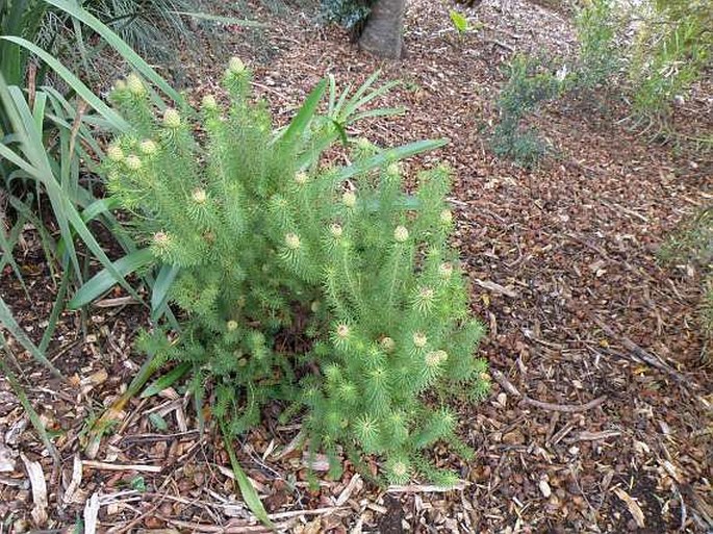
How far is the twig on ground located at [639, 351] located from the surface at [121, 345] in m? Leave out the unit.
0.91

Is the gap between the camera and the twig on ground located at [639, 351] smaller than 2.6 m?
yes

How far off is the leucadendron teretifolium plant located at [302, 275] from whoever took this picture in m? Leave out the unit.
1.25

What is the depth value of the surface at [554, 291] in m? Leave out the unit.
1.77

Please determine how far apart the leucadendron teretifolium plant located at [302, 275] and the dried wood chip located at [36, 489] are. [m] Leave out the unit.
0.50

What is the Euclidean distance between the surface at [281, 170] and the surface at [554, 291] in m? Leave out the unit.
0.68

